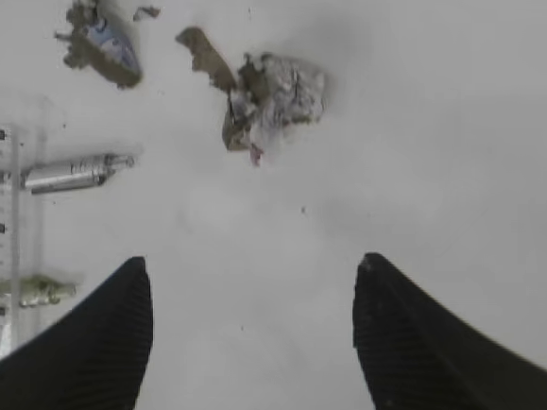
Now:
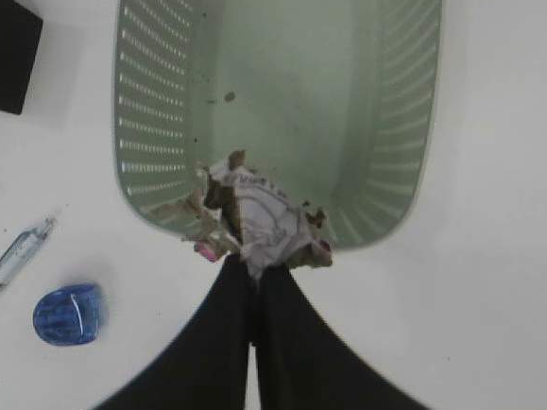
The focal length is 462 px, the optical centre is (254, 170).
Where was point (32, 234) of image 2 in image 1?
out of view
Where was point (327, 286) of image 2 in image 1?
out of view
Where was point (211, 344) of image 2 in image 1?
on the gripper
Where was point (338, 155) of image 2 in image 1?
out of view
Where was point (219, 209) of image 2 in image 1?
moved
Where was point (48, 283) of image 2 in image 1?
out of view
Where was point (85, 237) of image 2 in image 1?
out of view
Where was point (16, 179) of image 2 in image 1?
out of view
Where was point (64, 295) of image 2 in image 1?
out of view
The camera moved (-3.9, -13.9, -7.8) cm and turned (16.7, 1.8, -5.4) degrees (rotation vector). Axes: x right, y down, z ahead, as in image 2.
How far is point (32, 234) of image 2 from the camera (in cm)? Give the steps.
Match in image 1: out of view, so can't triangulate
Depth by eye: about 32.2 cm
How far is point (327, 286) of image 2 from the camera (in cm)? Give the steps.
Match in image 1: out of view, so can't triangulate
Depth by eye: about 30.5 cm
